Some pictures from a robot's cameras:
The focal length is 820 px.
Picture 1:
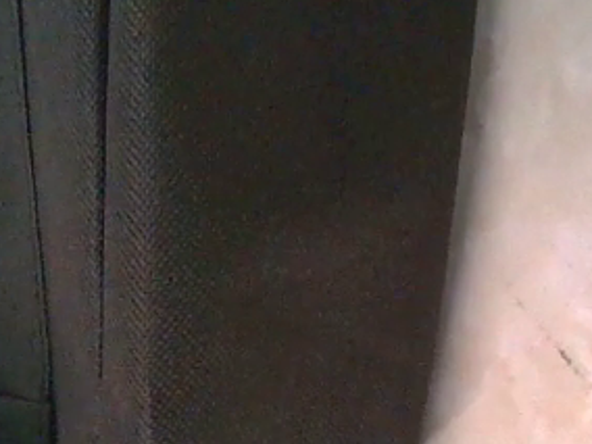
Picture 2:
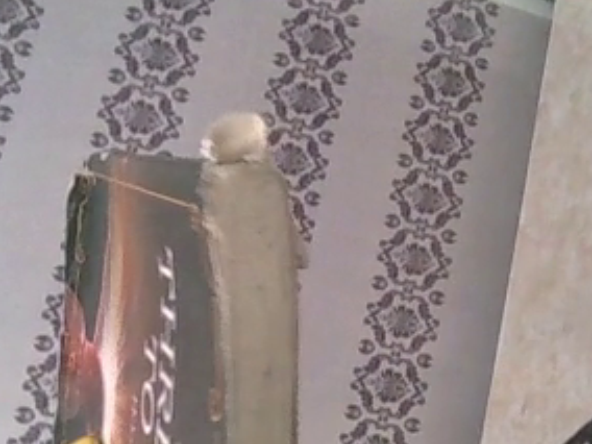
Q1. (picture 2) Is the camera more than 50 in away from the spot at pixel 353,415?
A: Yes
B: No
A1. B

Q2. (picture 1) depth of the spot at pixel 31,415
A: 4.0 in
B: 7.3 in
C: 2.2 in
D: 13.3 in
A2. B

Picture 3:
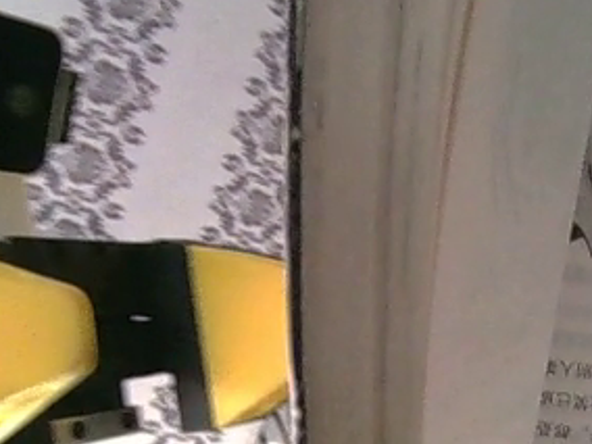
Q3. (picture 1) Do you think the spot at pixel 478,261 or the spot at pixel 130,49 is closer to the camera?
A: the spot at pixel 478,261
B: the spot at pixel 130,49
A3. B

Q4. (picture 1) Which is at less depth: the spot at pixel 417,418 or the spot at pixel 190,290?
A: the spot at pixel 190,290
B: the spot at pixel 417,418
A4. A

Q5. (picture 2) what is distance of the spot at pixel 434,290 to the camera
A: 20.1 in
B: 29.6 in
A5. B

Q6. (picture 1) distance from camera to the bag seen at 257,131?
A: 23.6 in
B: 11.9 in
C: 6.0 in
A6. C

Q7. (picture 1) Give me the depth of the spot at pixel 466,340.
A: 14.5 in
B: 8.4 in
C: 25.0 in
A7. B

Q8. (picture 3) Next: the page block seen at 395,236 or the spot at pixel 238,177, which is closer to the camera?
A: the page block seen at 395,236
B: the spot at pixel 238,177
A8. A

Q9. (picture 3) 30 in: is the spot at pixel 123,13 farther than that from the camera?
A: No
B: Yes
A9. A

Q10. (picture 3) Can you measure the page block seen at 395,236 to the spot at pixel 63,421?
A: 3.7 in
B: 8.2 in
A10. B

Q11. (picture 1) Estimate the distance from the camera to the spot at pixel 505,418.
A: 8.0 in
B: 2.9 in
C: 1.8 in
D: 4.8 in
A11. A

